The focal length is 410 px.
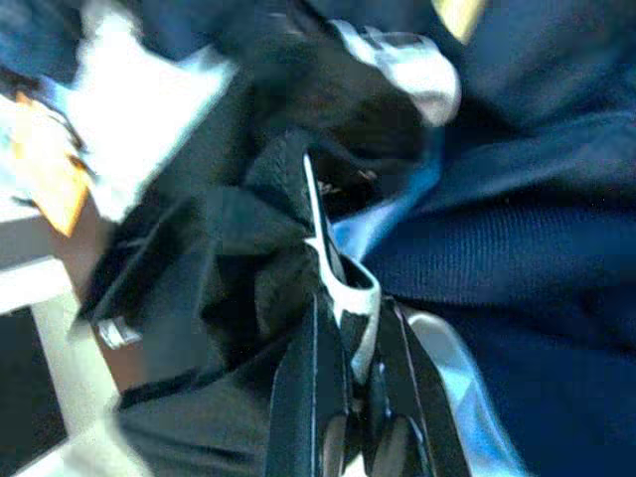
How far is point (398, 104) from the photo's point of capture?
3.97 inches

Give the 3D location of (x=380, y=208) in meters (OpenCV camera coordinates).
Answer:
(0.016, -0.007, 0.110)

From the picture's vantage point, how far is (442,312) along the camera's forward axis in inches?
4.18

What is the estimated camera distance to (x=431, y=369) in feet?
0.240

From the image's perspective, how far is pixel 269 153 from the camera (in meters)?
0.101

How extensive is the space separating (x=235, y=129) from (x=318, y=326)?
0.189 ft

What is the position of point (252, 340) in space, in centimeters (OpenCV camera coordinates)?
(-1.8, 2.8, 10.8)

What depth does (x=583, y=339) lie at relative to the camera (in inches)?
4.11

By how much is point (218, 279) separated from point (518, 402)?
0.259 feet

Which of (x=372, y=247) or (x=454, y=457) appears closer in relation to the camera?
(x=454, y=457)

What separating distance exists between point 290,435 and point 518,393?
2.37 inches

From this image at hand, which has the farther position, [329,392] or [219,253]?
[219,253]

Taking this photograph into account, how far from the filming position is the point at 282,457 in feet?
0.197

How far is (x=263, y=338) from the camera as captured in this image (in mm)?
105

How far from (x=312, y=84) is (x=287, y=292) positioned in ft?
0.170

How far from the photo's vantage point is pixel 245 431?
105 mm

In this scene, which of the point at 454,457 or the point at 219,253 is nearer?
the point at 454,457

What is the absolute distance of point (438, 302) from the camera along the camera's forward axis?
0.345ft

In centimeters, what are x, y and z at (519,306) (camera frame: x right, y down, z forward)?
(4.9, 1.8, 10.1)

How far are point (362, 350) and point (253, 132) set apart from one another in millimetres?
64

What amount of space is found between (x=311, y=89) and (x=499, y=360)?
0.081 meters
